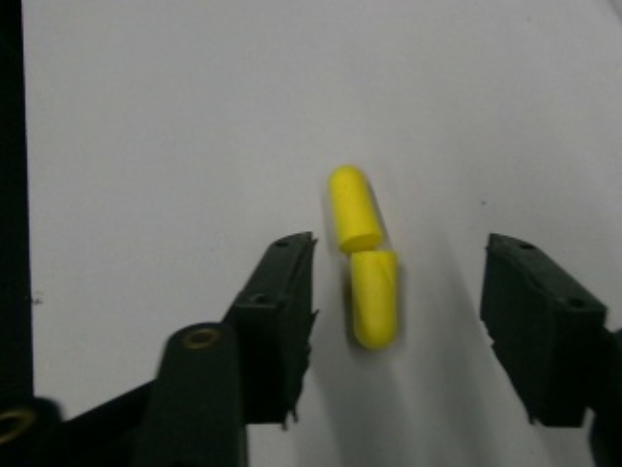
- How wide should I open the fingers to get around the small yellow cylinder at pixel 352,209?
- 1.1 centimetres
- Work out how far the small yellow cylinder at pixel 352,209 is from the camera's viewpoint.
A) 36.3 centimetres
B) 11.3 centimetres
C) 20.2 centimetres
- B
